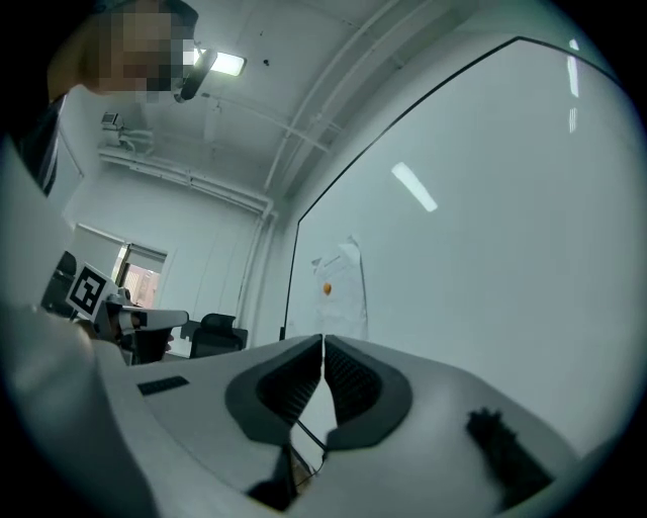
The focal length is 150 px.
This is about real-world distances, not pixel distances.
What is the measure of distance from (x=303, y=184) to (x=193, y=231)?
1.907 meters

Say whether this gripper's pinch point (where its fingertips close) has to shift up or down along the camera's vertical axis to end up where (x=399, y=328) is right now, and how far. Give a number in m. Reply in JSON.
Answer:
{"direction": "down", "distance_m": 0.062}

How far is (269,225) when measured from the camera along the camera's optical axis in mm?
2521

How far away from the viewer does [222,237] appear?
6.584 ft

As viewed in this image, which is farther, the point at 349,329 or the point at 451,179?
the point at 349,329

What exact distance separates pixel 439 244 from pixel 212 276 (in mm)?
2318

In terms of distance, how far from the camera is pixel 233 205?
224.2 centimetres

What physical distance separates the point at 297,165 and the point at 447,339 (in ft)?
8.561

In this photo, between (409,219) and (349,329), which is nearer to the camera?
(409,219)

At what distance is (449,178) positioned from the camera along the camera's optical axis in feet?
0.657

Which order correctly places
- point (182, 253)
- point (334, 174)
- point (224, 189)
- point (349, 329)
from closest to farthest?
point (349, 329) → point (334, 174) → point (182, 253) → point (224, 189)

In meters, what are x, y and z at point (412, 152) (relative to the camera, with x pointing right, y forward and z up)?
(0.203, 0.278, 0.242)

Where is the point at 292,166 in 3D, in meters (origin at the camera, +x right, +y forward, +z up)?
(-0.503, 2.180, 1.452)

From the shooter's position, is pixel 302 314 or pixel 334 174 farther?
pixel 334 174

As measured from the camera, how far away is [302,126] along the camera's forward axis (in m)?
1.819

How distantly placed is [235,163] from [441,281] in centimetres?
335.9

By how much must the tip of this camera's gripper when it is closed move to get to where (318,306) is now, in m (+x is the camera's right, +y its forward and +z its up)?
(-0.009, 0.335, -0.091)

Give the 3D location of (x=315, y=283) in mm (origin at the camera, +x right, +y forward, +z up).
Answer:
(-28, 495, -86)

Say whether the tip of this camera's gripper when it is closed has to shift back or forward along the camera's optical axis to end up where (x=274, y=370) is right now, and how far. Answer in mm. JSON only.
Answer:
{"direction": "back", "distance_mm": 42}

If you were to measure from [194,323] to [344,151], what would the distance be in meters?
2.550

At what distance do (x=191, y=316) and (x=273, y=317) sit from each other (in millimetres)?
1061

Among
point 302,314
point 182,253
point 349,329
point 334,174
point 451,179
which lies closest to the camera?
point 451,179

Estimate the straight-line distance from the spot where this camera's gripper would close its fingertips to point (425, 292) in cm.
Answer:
18.7

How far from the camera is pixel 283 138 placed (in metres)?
1.798

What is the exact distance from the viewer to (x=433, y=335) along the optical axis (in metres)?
0.174

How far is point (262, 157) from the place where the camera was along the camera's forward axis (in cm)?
231.1

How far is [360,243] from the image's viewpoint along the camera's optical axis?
363 millimetres
